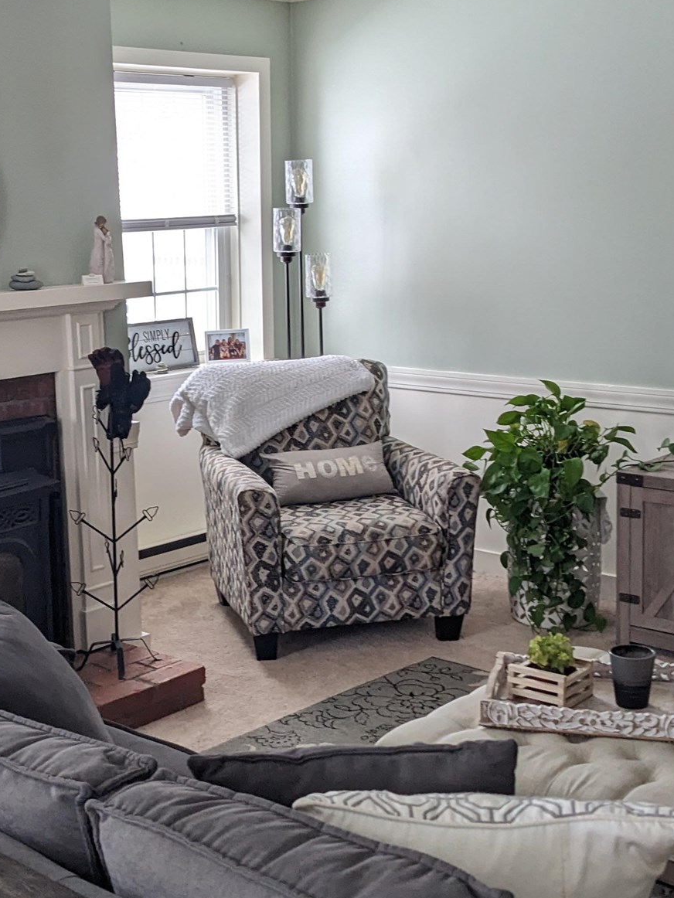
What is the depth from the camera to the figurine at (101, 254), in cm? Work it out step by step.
Opposite edges: (103, 215), (103, 283)
Actual size across the line of sight ≈ 21.6 cm
Size in the image = 283 - 215 = 68 px
Focal length ≈ 1390 px
Depth = focal length * actual size / size in the image = 1390 * 21.6 / 68 = 441.5 cm
